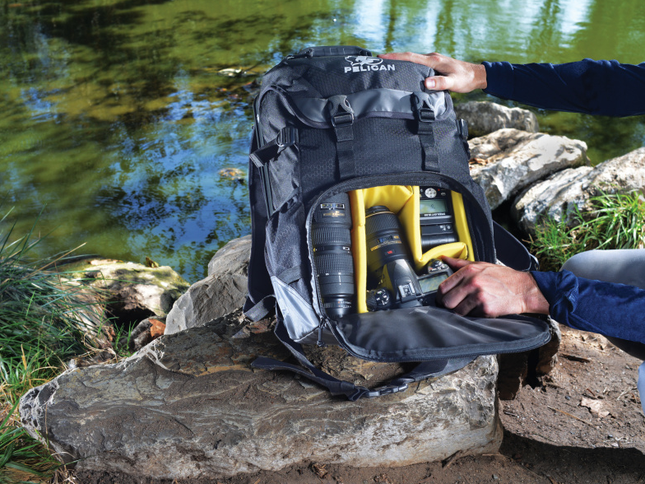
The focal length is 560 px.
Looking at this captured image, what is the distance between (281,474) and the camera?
1715 mm

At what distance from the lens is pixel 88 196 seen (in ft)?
13.2

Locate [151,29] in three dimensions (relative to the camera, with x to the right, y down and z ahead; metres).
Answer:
(-2.09, -2.60, 6.85)

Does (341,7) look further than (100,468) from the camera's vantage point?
Yes

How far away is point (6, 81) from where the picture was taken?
5495 millimetres

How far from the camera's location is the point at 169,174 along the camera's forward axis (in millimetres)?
4259

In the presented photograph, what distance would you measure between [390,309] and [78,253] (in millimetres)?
2489

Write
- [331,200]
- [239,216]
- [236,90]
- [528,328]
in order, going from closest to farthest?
[528,328] < [331,200] < [239,216] < [236,90]

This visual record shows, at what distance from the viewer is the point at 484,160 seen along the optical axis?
382 centimetres

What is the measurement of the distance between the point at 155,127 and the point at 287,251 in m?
3.46

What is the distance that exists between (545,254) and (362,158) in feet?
5.39

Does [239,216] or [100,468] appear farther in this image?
[239,216]

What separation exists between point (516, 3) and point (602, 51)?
2.11 metres

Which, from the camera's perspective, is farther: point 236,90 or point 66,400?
point 236,90

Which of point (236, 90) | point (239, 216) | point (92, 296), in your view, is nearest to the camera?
point (92, 296)

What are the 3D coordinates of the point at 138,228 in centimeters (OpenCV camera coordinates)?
(-125, -9, 379)

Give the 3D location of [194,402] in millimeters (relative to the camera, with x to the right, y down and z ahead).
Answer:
(-393, 495, 1714)

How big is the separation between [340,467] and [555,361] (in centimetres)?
108

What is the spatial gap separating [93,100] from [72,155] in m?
1.00

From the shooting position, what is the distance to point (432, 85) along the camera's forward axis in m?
1.85

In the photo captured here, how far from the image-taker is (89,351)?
2461mm

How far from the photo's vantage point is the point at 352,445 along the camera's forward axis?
1.71 metres

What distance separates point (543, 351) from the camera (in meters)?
2.06
